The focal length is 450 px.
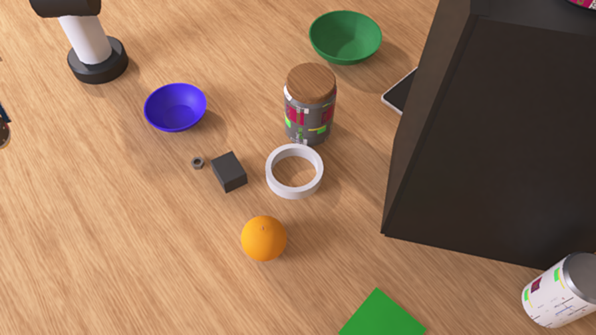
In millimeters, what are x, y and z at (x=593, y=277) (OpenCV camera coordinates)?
(350, 130, 529)

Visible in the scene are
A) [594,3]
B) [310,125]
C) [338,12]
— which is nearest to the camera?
[594,3]

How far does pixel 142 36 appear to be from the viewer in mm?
916

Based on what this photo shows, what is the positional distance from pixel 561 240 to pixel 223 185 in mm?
481

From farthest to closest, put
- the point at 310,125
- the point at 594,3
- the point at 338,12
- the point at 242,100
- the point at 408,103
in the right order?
the point at 338,12 > the point at 242,100 > the point at 310,125 > the point at 408,103 > the point at 594,3

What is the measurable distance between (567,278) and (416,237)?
7.82 inches

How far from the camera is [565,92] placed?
38.0cm

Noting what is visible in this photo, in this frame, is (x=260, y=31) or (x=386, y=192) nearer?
(x=386, y=192)

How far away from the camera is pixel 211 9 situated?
965 millimetres

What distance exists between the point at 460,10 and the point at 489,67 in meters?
0.056

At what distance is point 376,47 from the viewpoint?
0.863 meters

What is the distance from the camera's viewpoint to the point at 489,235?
0.610 metres

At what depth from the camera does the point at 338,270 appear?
2.151 ft

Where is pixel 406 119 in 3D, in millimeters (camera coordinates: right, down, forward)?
(156, -70, 647)

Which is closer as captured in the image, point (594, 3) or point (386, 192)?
point (594, 3)

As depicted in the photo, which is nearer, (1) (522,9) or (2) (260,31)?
(1) (522,9)

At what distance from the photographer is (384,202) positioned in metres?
0.712

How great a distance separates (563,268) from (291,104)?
16.80 inches

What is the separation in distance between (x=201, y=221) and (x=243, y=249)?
0.083 metres

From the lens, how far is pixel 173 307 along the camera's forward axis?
24.54 inches

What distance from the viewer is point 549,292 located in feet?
1.847

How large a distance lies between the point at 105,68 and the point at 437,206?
0.630 meters

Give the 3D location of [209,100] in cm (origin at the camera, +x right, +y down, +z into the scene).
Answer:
(-16.3, -12.4, 82.7)
